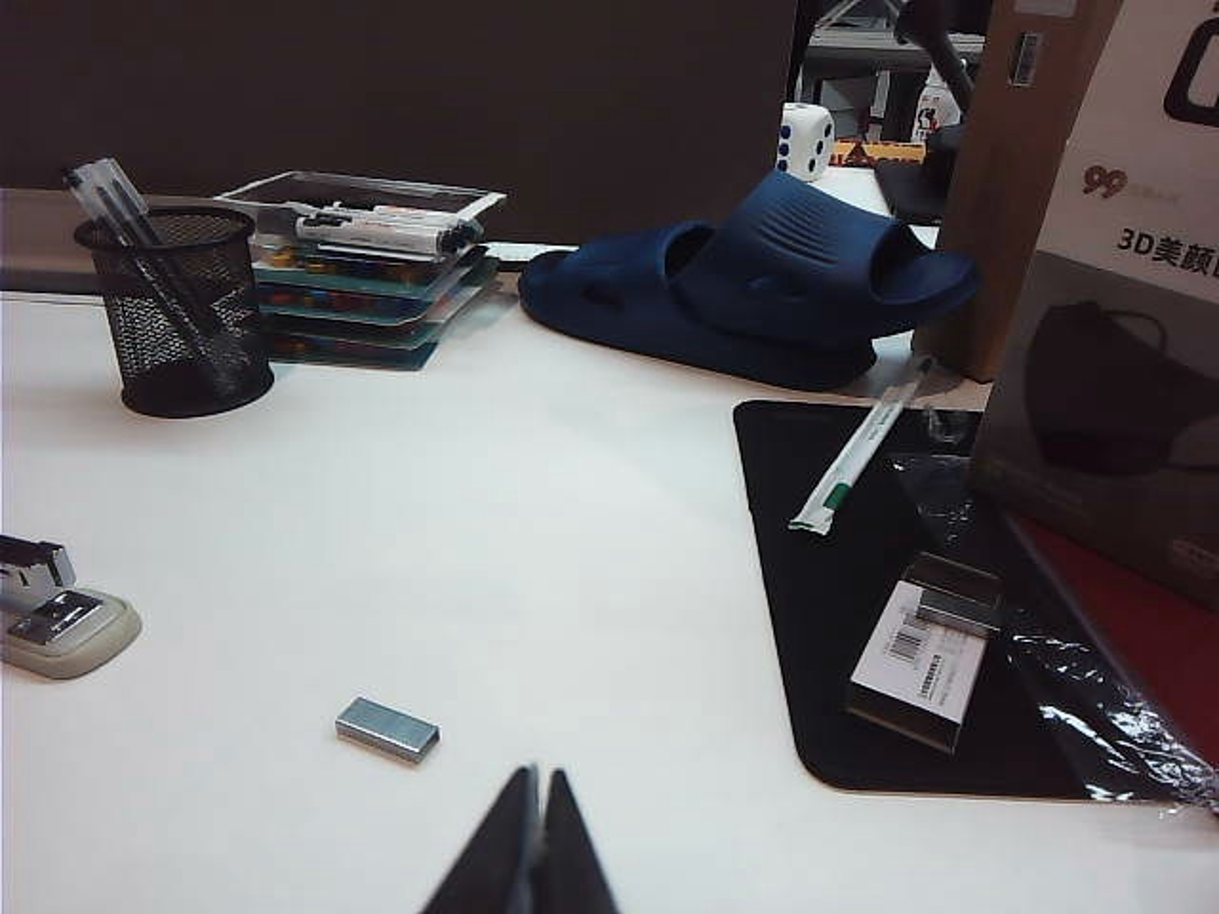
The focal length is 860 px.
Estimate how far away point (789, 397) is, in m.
0.55
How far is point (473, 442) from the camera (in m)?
0.48
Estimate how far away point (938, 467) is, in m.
0.46
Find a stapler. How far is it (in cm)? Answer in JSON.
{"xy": [61, 629], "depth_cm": 32.1}
